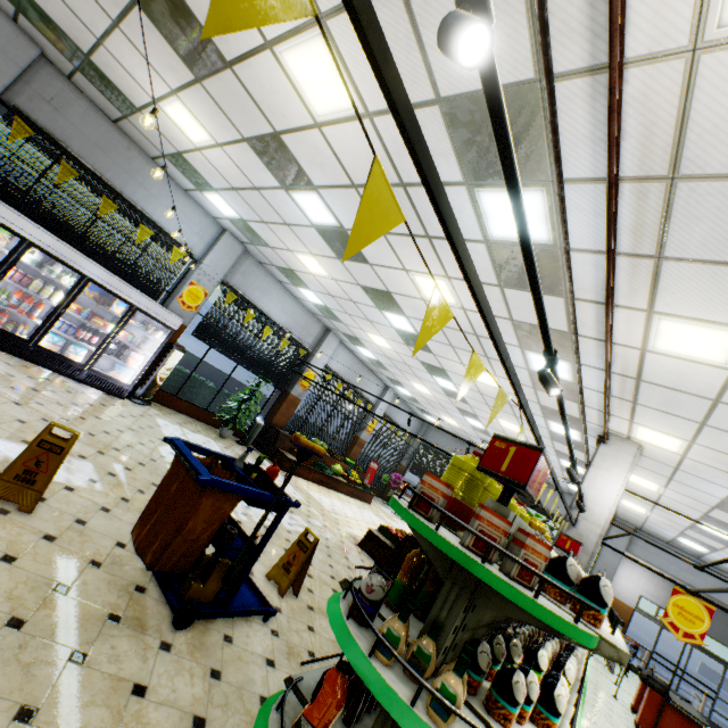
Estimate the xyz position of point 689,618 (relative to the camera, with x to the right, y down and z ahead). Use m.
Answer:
(5.60, 4.37, 6.25)

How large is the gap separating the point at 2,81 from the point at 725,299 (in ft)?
36.4

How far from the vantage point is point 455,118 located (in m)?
3.34

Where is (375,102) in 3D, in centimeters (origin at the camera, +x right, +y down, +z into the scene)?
(12, -263, 367)

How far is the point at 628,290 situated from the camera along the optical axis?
401cm

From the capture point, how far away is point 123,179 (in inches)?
322

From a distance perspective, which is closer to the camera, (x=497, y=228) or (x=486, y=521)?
(x=486, y=521)

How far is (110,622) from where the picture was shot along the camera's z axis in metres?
2.69

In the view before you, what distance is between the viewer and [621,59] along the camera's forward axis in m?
2.20

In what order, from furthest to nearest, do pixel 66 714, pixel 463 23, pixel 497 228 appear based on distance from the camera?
1. pixel 497 228
2. pixel 66 714
3. pixel 463 23

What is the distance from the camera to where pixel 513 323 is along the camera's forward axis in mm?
5977

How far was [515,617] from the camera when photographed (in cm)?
162

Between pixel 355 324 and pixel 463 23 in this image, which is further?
pixel 355 324

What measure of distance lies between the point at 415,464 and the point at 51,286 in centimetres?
1769

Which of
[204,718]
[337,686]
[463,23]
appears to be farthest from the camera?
[204,718]

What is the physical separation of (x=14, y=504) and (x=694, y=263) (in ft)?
21.3

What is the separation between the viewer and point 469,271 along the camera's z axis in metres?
1.51

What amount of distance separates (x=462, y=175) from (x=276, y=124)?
2.67 meters

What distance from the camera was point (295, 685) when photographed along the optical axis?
81.4 inches

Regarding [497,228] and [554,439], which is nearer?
[497,228]

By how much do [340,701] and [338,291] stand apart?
850 centimetres

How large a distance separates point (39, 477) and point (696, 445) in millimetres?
9063

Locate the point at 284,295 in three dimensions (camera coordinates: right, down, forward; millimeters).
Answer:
(-2620, -2281, 12062)
